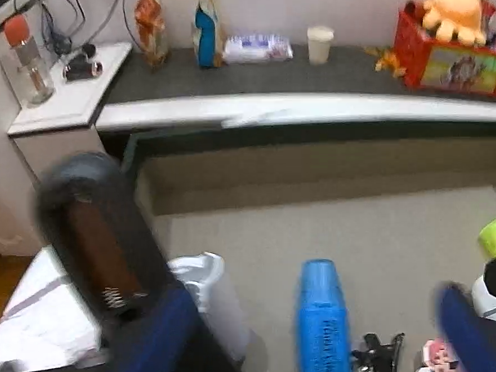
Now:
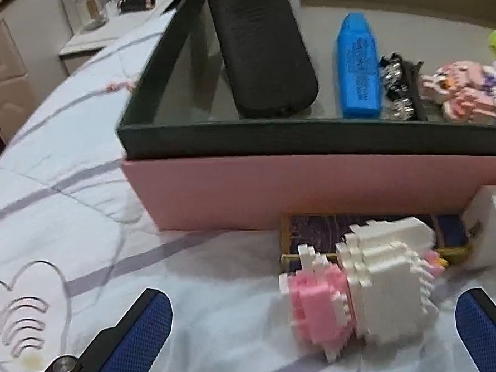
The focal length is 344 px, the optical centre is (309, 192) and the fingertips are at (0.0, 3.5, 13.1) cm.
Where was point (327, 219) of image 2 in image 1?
out of view
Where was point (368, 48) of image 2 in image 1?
[338, 339]
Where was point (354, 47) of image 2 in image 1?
[321, 341]
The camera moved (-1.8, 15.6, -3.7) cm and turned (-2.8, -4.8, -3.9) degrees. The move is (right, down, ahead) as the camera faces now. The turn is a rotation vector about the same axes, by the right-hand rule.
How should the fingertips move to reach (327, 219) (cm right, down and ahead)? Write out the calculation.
Same point in image 1: out of view, so can't triangulate
Depth by eye ≈ 13.6 cm
Right of the camera = (x − centre x) × depth ÷ focal length = (327 − 309) × 13.6 ÷ 344 = 0.7 cm
Down from the camera = (y − centre y) × depth ÷ focal length = (219 − 192) × 13.6 ÷ 344 = 1.1 cm
From the fingertips = (right, down, depth) − fingertips = (0.7, 1.1, 13.6) − (0.0, 3.5, 13.1) = (0.7, -2.4, 0.5) cm
Is that point where the fingertips would close? no
